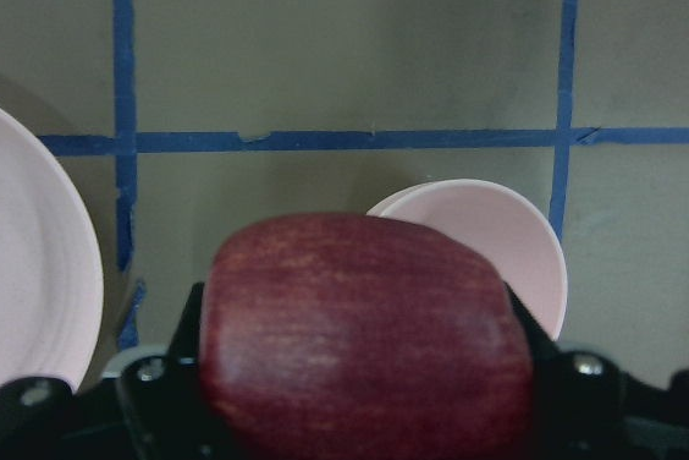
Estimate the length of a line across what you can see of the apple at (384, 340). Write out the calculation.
Real span ≈ 6.8 cm
Opposite edges: (200, 340), (525, 340)
Apparent span = 525 − 200 = 325 px
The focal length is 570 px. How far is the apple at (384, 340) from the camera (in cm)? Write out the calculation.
Distance from the camera = focal length × real span ÷ apparent span = 570 × 6.8 ÷ 325 = 11.9 cm
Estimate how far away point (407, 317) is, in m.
0.117
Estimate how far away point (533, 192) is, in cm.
33.7
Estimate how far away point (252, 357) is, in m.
0.111
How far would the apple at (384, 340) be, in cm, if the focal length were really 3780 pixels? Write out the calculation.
Distance from the camera = focal length × real span ÷ apparent span = 3780 × 6.8 ÷ 325 = 79.1 cm
